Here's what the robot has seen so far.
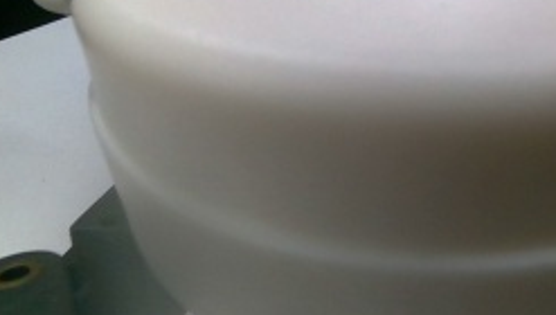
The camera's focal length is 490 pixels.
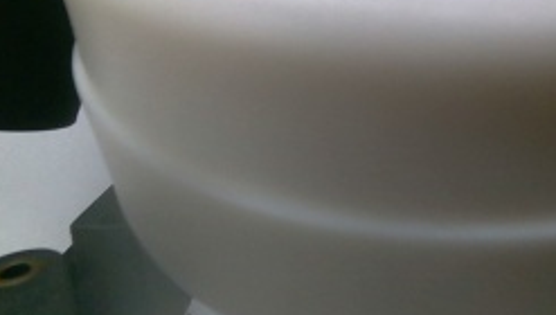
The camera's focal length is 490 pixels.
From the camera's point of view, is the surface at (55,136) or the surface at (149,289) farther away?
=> the surface at (55,136)
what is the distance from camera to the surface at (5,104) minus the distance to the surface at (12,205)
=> roughly -0.118 m
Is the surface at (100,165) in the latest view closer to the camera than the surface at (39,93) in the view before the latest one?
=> yes
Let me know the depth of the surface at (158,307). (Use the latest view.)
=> roughly 0.079 m
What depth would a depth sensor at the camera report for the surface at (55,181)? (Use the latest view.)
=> roughly 0.200 m
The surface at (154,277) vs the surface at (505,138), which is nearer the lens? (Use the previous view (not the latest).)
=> the surface at (505,138)
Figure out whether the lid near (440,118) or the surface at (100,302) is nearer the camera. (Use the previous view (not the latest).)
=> the lid near (440,118)
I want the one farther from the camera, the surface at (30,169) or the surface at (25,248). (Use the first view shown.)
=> the surface at (30,169)
